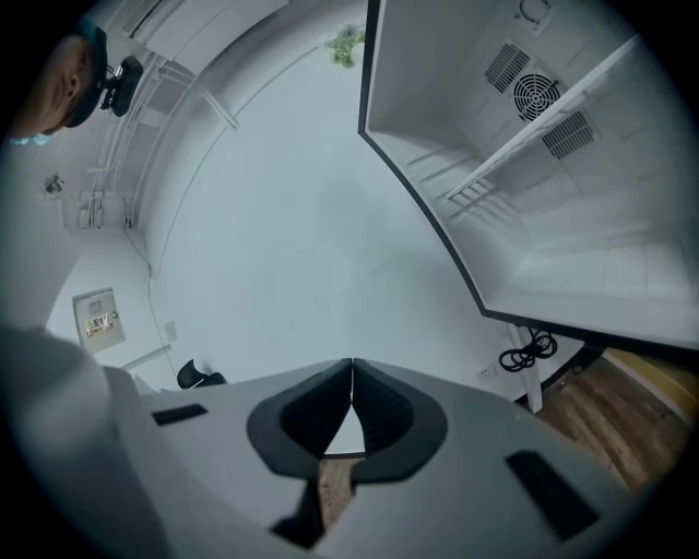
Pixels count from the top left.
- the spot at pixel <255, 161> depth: 0.58 meters
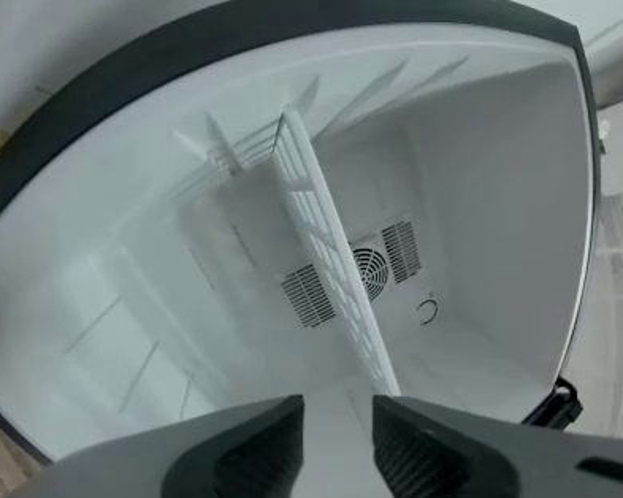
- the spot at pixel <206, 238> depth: 0.26 meters
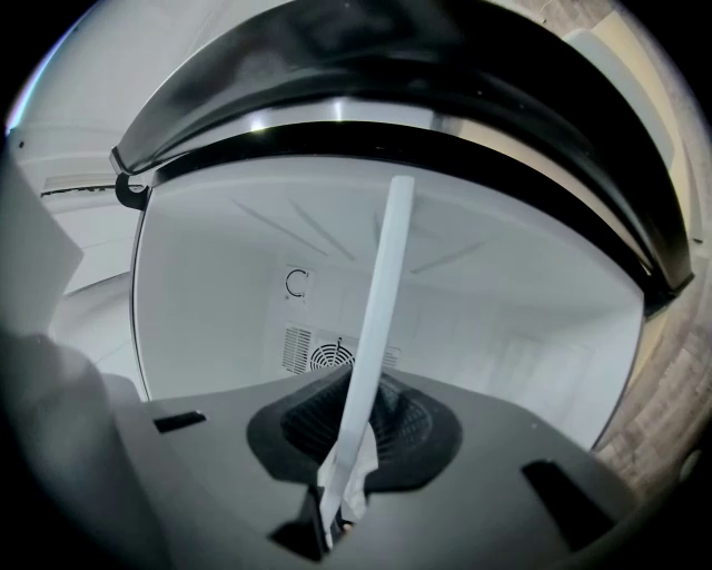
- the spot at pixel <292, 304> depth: 0.26 meters
